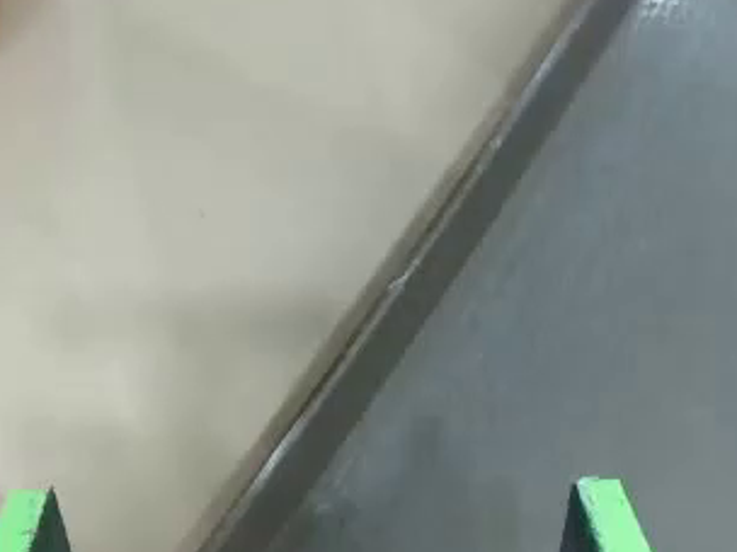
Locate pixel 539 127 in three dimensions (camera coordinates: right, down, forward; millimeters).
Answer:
(54, -46, 269)

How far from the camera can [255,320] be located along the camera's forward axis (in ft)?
0.814

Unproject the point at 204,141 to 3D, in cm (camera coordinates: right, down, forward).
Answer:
(-4.7, -3.9, 25.0)

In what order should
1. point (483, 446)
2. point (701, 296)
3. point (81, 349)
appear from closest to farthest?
point (81, 349)
point (483, 446)
point (701, 296)

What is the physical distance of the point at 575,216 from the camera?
271 mm

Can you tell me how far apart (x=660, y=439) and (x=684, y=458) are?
1.2cm

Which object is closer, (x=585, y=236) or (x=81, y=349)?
(x=81, y=349)

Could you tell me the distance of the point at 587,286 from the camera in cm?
26.9

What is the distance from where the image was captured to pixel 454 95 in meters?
0.269

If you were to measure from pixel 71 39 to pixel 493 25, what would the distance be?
5.22 inches

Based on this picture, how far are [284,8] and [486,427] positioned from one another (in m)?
0.141

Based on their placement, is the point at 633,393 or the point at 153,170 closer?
the point at 153,170

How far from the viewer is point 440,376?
25.6 cm

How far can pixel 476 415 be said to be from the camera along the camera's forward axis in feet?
0.844

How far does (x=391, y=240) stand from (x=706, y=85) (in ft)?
0.422

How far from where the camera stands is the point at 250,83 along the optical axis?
255 mm

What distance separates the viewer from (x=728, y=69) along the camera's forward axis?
11.47 inches

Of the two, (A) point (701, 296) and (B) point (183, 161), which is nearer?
(B) point (183, 161)

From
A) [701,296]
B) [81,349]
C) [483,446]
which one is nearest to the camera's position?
[81,349]

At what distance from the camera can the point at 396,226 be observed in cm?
26.1

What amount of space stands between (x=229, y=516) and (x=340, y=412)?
0.043 m

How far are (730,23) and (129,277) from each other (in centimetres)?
22.7

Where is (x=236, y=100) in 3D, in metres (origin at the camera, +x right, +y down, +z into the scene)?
(-0.039, -0.052, 0.253)
